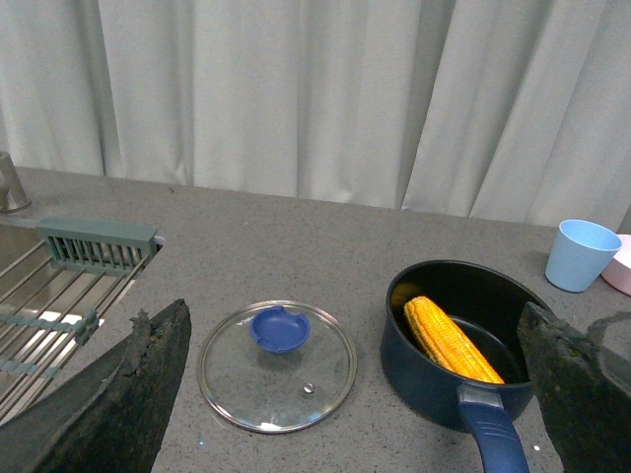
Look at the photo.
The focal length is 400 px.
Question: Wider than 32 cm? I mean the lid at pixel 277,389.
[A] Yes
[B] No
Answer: B

